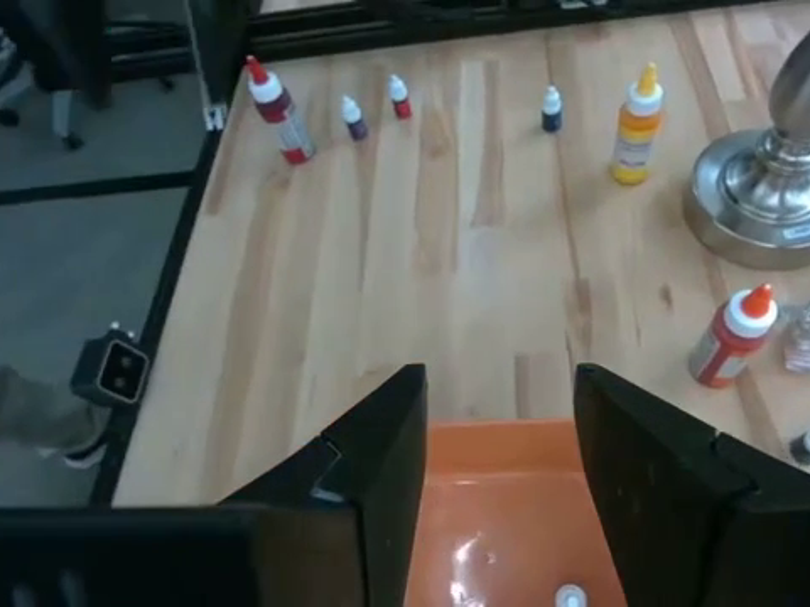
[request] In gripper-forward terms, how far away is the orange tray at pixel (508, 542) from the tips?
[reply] 7.7 in forward.
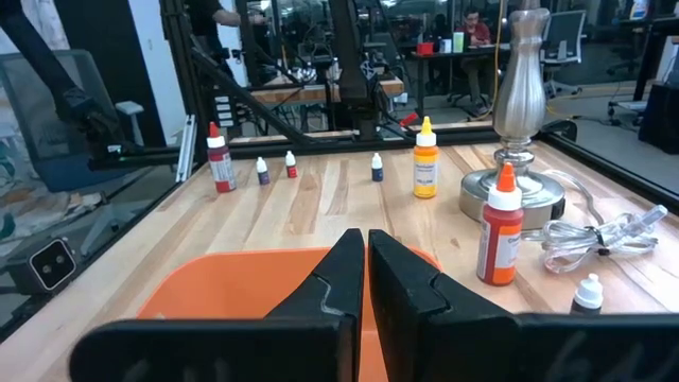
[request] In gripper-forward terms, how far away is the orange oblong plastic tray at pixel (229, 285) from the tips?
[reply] 5.5 in forward.
